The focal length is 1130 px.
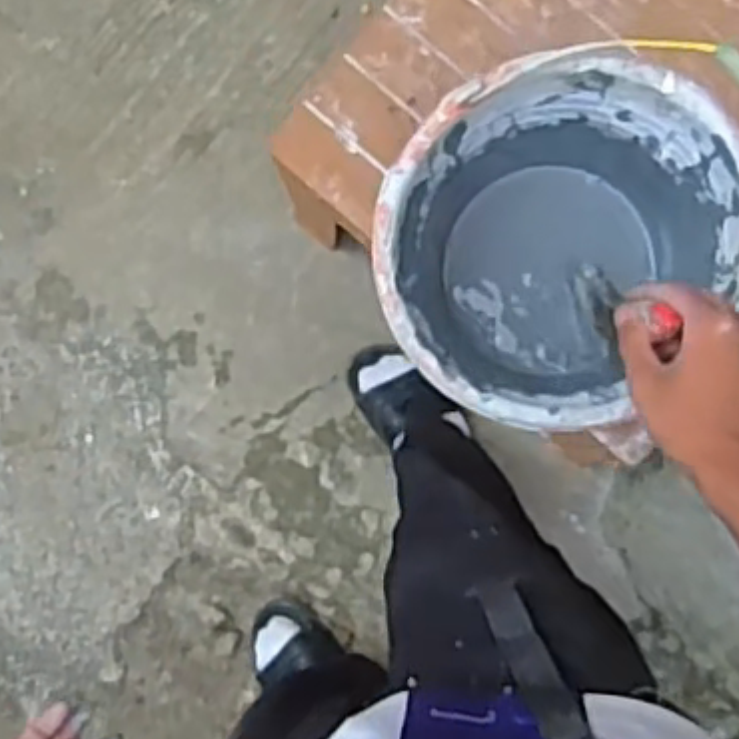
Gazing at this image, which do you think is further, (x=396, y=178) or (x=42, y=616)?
(x=42, y=616)

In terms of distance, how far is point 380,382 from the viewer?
145.0 cm

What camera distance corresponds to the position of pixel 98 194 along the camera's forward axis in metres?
1.521

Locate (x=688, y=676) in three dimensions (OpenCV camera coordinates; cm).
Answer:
(40.7, 39.3, 147.2)

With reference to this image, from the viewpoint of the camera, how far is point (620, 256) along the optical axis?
1021 millimetres

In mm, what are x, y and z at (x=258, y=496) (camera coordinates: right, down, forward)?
(-149, 170, 1506)

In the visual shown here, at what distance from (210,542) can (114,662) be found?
0.209 meters

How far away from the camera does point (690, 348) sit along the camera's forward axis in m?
0.648

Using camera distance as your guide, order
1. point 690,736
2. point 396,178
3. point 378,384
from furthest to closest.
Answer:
point 378,384, point 396,178, point 690,736

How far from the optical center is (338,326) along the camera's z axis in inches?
58.56

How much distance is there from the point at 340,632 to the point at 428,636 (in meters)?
0.735

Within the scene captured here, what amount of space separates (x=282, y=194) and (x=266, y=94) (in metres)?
0.142

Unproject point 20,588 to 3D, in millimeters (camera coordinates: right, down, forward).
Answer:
(-477, 299, 1513)

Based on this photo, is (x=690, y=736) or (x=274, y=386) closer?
(x=690, y=736)

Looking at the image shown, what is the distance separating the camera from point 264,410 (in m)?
1.505

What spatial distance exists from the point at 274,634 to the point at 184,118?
2.302 feet

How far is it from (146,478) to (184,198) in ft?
1.249

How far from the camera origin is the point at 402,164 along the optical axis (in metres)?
0.856

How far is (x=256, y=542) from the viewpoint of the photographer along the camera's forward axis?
1.506 metres

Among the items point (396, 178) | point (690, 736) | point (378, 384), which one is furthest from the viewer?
point (378, 384)

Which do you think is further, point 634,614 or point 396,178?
point 634,614

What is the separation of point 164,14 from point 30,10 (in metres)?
0.188

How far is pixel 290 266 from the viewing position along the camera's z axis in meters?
1.491
